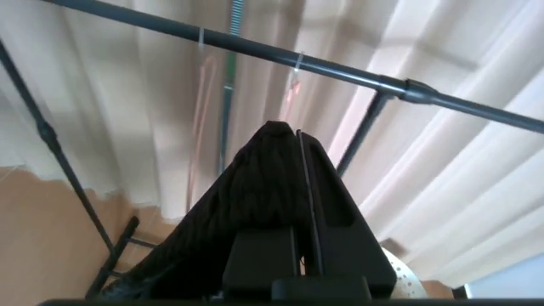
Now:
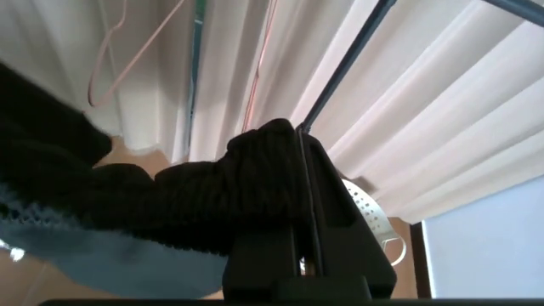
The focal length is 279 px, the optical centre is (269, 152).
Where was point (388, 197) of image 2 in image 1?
[421, 260]
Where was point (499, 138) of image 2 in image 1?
[525, 199]
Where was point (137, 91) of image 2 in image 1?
[173, 169]
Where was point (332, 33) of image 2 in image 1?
[340, 117]
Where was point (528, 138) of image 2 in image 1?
out of view
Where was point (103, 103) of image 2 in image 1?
[142, 176]
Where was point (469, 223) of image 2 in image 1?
[518, 289]
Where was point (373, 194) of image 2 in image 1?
[404, 257]
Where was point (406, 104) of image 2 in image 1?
[420, 170]
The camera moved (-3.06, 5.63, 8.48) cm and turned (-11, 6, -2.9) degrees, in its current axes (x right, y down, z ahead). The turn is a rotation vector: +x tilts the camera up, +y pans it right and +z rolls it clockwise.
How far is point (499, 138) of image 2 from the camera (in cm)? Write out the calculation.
Same point in image 1: (525, 199)
Lens distortion: small
Without the rotation = (525, 199) rotated by (11, -6, 2.9) degrees = (471, 154)
Parallax in x = 471 - 499 = -28 px
Pixels from centre = 471 - 269 = 202 px
Depth = (focal length * move right - pixels from centre * move ahead) / parallax = (279 * (-3.06) - 202 * 8.48) / (-28) = (-853.74 - 1712.96) / (-28) = -2566.7 / (-28) = 91.7 cm
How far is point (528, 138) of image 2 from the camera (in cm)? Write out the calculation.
Same point in image 1: out of view, so can't triangulate
Depth ≈ 89.2 cm
